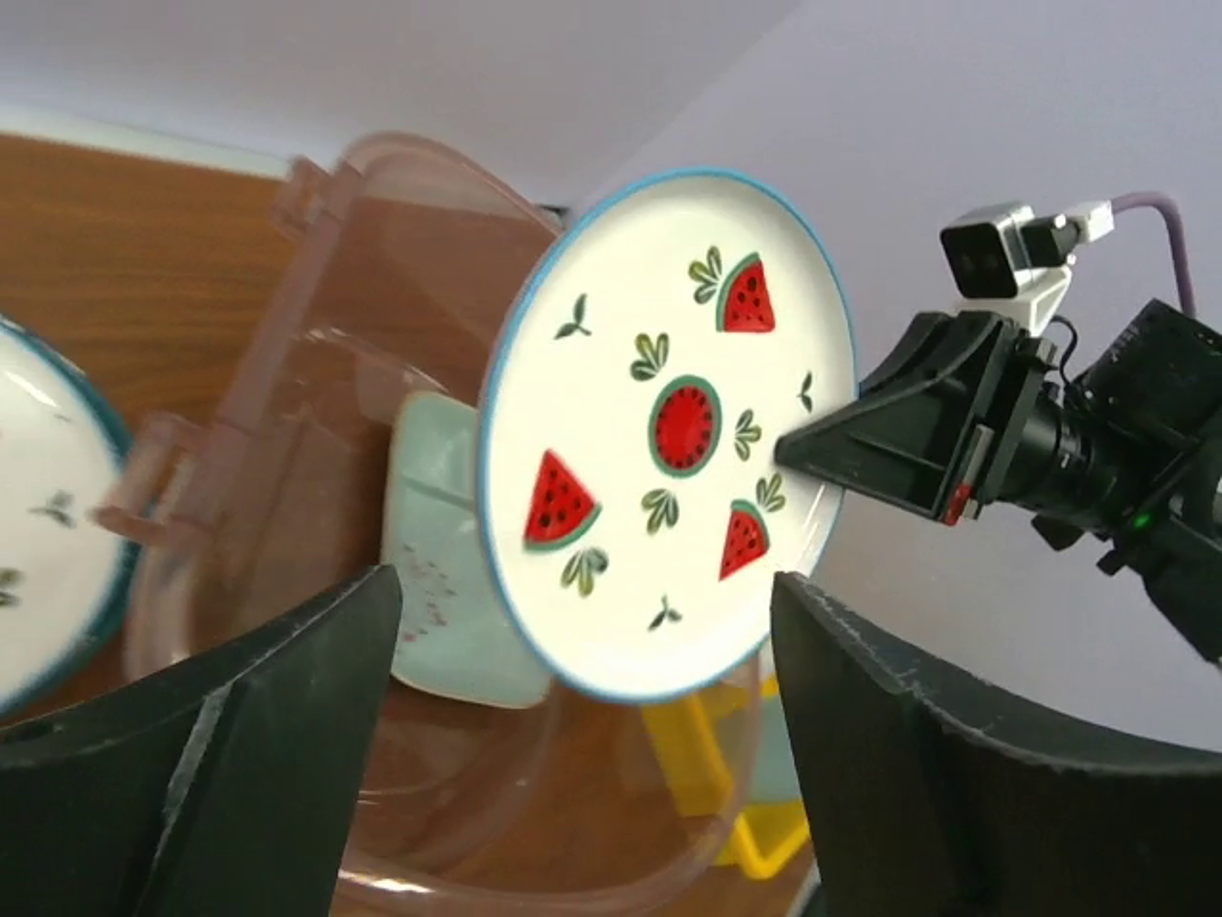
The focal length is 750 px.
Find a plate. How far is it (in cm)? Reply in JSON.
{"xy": [676, 333], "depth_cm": 27.9}
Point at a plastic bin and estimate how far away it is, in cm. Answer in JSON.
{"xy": [537, 810], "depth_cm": 48.0}
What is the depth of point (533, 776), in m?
0.488
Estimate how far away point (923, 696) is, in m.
0.084
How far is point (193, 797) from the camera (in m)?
0.076
